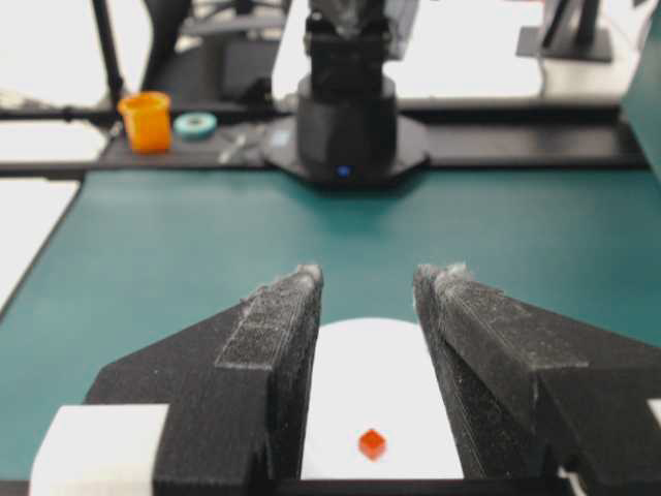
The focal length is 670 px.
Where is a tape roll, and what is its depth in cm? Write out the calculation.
Position in the image: (194, 125)
Edge pixels: (172, 127), (216, 127)
Span in the image = 216 − 172 = 44 px
Actual span ≈ 5.0 cm
Depth = focal length × actual span / span in the image = 670 × 5.0 / 44 = 76.1 cm
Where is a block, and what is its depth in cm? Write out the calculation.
Position in the image: (372, 444)
Edge pixels: (362, 434), (382, 454)
Span in the image = √((382 − 362)² + (454 − 434)²) = 28 px
Actual span ≈ 1.8 cm
Depth = focal length × actual span / span in the image = 670 × 1.8 / 28 = 43.1 cm
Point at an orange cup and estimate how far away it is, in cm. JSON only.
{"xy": [145, 122], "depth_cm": 73.9}
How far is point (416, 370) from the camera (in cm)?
46.6
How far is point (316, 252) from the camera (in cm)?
62.9
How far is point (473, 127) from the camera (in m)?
0.817
